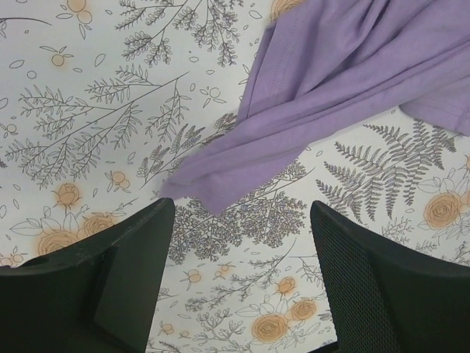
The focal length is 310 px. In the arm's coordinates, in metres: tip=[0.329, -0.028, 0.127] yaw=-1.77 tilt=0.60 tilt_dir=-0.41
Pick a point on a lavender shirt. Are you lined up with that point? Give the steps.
Lavender shirt: at (408, 43)
Spot straight below the gripper: (224, 156)
Offset right in the picture ≈ 0.134 m
Offset up in the picture ≈ 0.084 m
Picture right, in the arm's axes = (cos(yaw), sin(yaw)) = (cos(-1.77), sin(-1.77)) = (-0.198, -0.980)
Picture up, in the arm's axes = (-sin(yaw), cos(yaw)) = (0.980, -0.198)
Move = offset right × picture right + offset up × picture up = 0.134 × (-0.198, -0.980) + 0.084 × (0.980, -0.198) = (0.056, -0.148) m
Target = tip + move = (0.329, -0.028) + (0.056, -0.148) = (0.385, -0.176) m
Length of the move = √(0.056² + (-0.148)²) = 0.158 m
Lined up (within 0.02 m)? 0.158 ≥ 0.02, so no
